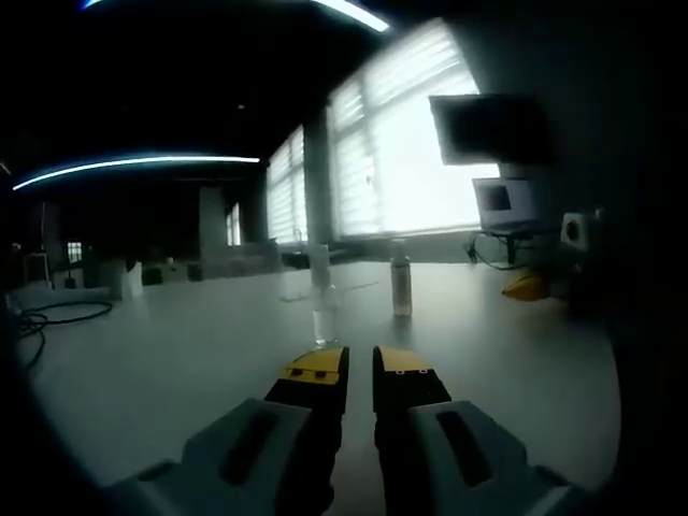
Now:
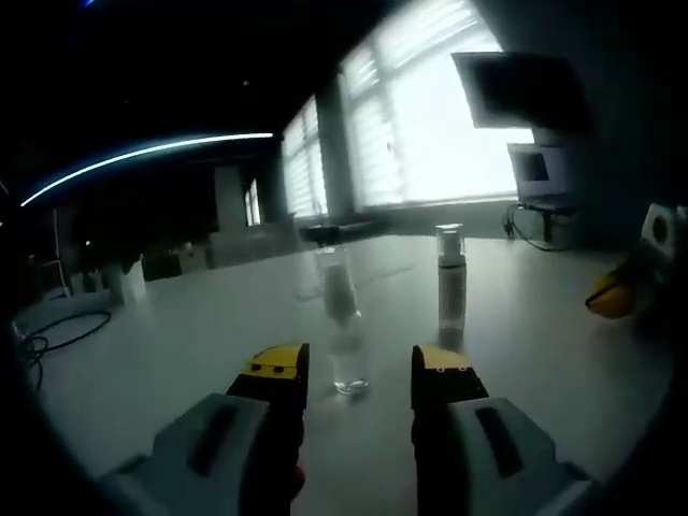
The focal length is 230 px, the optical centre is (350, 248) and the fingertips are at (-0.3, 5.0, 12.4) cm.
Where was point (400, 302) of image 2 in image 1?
[367, 308]
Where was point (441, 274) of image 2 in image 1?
[393, 272]
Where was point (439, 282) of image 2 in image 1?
[391, 279]
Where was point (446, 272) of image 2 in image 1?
[397, 270]
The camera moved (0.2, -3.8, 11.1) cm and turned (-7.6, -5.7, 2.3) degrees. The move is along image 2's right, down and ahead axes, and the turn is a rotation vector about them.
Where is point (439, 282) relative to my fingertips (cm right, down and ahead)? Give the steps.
Same point in image 1: (391, 279)
Lens distortion: small
With the camera's turn undone = (391, 279) rotated by (7.6, 5.7, -2.3) degrees = (415, 246)
Shift in y = 246 - 282 = -36 px
Pixels from centre = 246 - 248 = -2 px
Depth = (focal length * move down - pixels from centre * move ahead) / shift = (230 * (-3.8) - (-2) * 11.1) / (-36) = (-874 - (-22.2)) / (-36) = -851.8 / (-36) = 23.7 cm
Right of the camera ~ 9.7 cm
Down from the camera ~ 3.7 cm
From the fingertips = (right, down, depth) - fingertips = (9.7, 3.7, 23.7) - (-0.3, 5.0, 12.4) = (10.0, -1.3, 11.3) cm
Would the fingertips close on that exact spot? no
